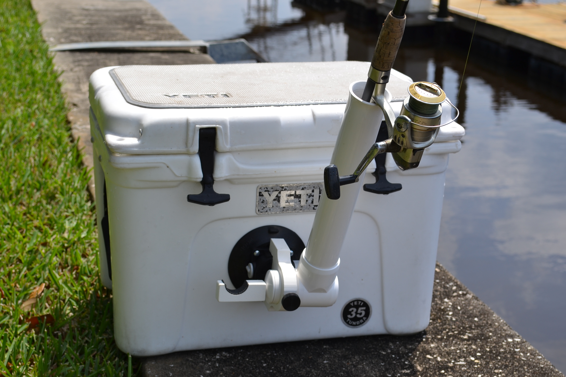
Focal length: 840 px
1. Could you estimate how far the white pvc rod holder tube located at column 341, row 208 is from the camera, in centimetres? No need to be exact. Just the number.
115
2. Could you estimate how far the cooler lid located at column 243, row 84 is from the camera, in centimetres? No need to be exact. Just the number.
132
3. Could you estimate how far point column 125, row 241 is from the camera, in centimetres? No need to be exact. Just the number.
121
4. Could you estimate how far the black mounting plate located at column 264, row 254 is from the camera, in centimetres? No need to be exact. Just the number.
127
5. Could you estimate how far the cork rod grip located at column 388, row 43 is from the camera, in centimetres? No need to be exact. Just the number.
103
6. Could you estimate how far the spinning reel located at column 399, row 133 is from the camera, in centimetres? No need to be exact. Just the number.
102
